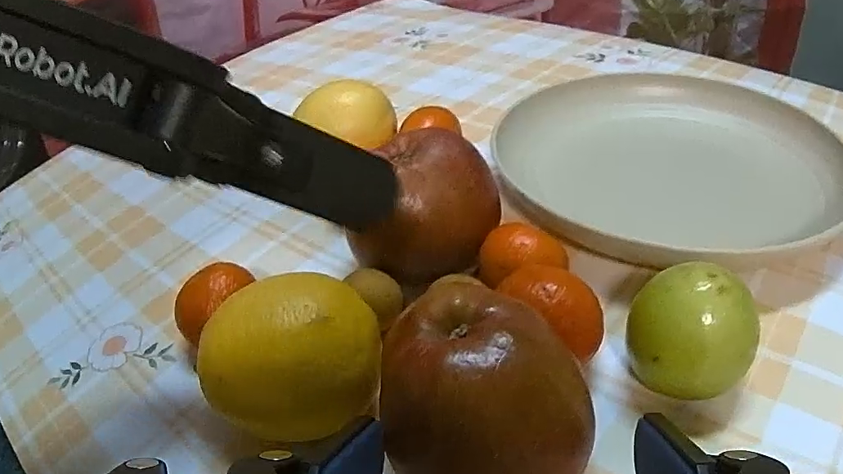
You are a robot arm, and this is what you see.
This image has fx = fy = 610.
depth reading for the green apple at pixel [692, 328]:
18.5 centimetres
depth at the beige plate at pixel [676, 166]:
32.4 centimetres
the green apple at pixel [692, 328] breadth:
4.5 centimetres
